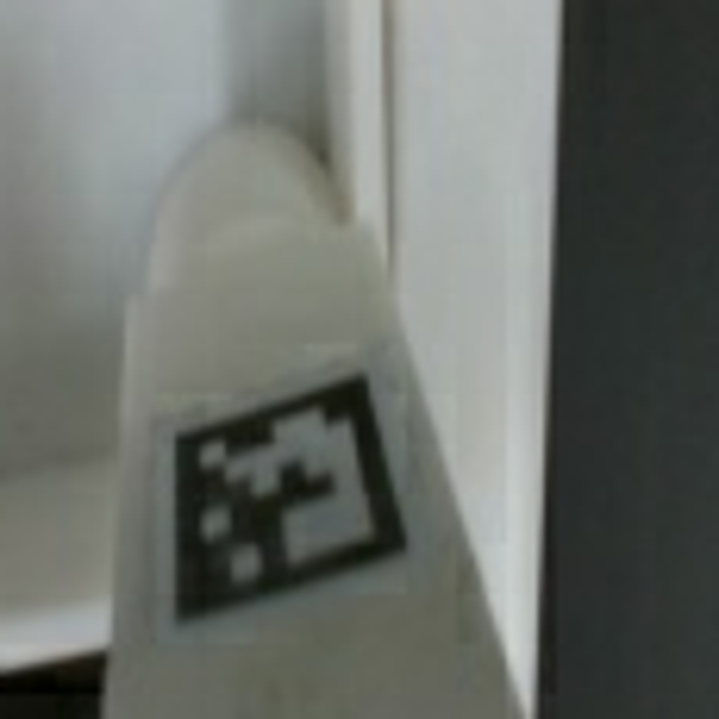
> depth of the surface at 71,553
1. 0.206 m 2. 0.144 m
2
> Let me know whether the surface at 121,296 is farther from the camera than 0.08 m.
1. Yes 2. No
1
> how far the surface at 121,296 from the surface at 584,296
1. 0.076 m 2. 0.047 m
1
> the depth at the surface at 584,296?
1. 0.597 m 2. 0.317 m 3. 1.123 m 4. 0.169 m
4
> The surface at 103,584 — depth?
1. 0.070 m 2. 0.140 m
2
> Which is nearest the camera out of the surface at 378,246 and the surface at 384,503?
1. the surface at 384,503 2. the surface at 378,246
1
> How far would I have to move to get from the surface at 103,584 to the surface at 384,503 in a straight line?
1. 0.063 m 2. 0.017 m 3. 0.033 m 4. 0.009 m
1
